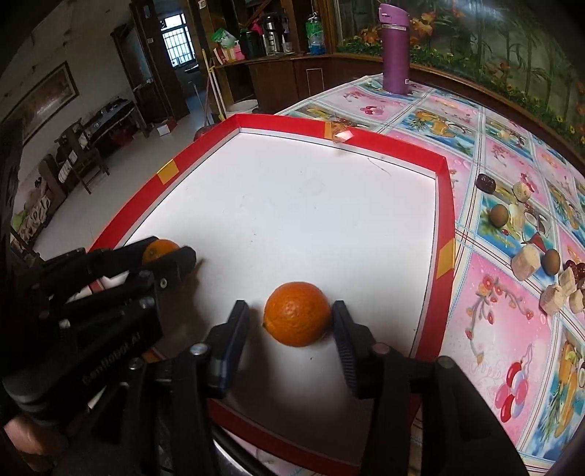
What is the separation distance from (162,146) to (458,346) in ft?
9.736

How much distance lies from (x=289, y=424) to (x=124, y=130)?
4232 mm

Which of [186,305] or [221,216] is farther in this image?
[221,216]

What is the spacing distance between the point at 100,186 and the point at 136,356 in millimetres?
3169

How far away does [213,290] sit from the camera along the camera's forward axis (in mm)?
143

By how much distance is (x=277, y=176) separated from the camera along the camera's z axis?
208 mm

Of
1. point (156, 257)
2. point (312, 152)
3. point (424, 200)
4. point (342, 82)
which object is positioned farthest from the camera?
point (342, 82)

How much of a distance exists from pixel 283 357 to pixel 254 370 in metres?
0.018

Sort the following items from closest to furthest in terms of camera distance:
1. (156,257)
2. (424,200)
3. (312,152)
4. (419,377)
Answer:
(419,377) < (156,257) < (424,200) < (312,152)

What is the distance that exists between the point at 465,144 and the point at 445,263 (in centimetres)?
26.1

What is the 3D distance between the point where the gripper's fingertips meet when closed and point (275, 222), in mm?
71

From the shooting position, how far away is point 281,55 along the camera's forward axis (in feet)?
3.578

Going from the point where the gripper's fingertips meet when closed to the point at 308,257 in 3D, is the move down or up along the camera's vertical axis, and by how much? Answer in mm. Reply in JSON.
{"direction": "up", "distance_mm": 30}

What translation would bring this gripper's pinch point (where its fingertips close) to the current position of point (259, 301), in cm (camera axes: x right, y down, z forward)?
(-2.0, -0.3, 0.6)

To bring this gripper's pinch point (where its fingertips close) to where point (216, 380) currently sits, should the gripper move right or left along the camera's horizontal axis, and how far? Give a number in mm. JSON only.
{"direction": "left", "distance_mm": 26}

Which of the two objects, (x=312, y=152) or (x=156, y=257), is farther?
(x=312, y=152)

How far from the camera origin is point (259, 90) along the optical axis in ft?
4.437

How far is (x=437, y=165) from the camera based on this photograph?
0.591 feet

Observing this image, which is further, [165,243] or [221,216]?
[221,216]

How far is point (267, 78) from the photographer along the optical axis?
4.038 feet

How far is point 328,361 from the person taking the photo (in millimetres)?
110

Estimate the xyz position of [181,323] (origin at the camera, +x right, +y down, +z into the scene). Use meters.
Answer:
(-0.071, 0.050, 0.130)

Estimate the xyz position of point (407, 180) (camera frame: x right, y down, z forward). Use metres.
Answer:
(0.114, -0.065, 0.191)

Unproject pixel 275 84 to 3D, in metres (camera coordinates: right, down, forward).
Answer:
(-0.101, -1.110, 1.238)

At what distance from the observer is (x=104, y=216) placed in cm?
157.8

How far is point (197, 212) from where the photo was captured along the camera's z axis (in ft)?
0.621

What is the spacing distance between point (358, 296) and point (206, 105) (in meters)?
2.384
